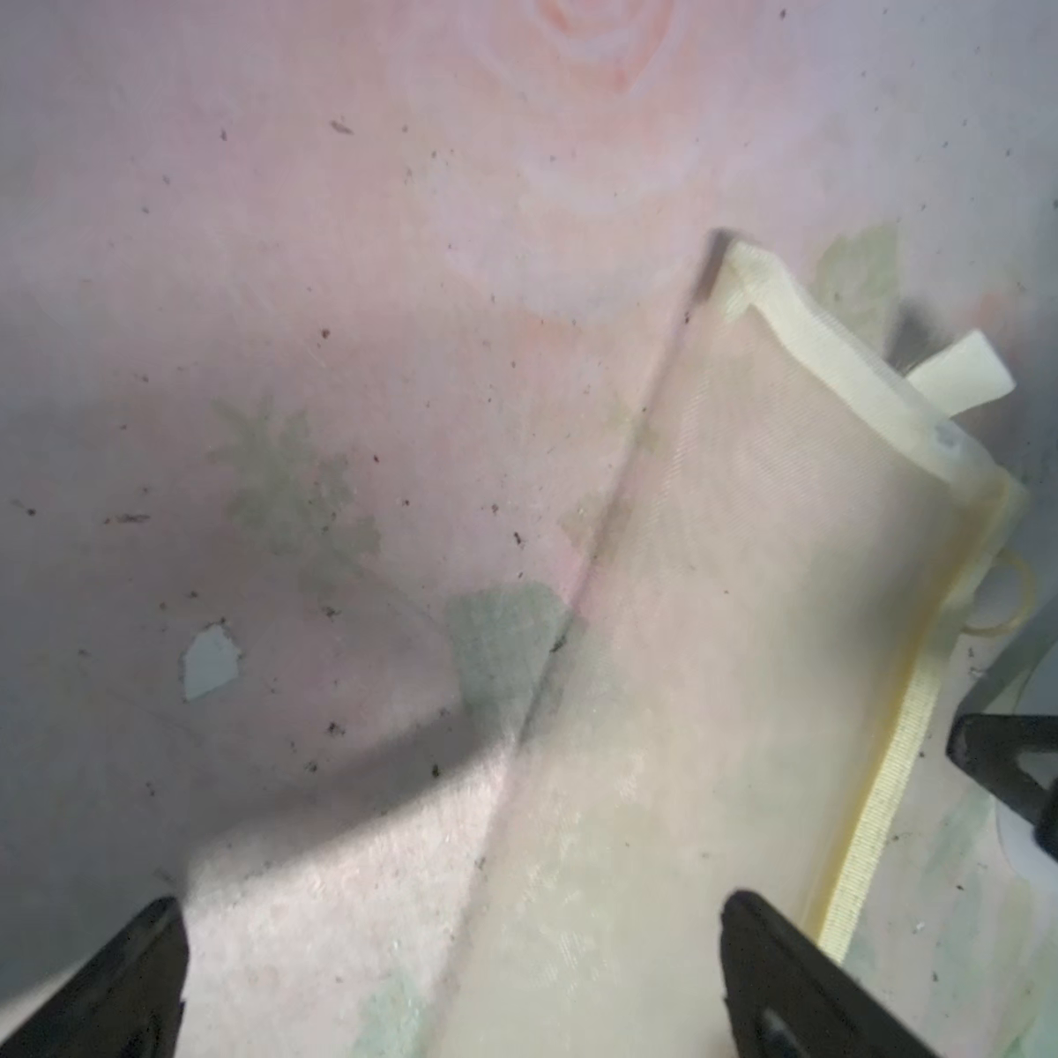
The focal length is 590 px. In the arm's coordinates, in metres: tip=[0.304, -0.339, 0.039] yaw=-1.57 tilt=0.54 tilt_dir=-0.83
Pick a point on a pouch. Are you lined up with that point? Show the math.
Pouch: at (725, 642)
Going straight down, the gripper lands at: (400, 819)
Offset right in the image ~ 0.084 m
Offset up in the image ~ 0.026 m
Image right, in the arm's axes = (cos(yaw), sin(yaw)) = (cos(-1.57), sin(-1.57)) = (0.001, -1.000)
Image up, in the arm's axes = (-sin(yaw), cos(yaw)) = (1.000, 0.001)
Move = offset right * image right + offset up * image up = 0.084 * (0.001, -1.000) + 0.026 * (1.000, 0.001) = (0.026, -0.084) m
New position = tip + move = (0.304, -0.339) + (0.026, -0.084) = (0.330, -0.423) m
Length of the move = sqrt(0.026**2 + (-0.084)**2) = 0.088 m
Lined up (within 0.02 m)? 0.088 >= 0.02, so no
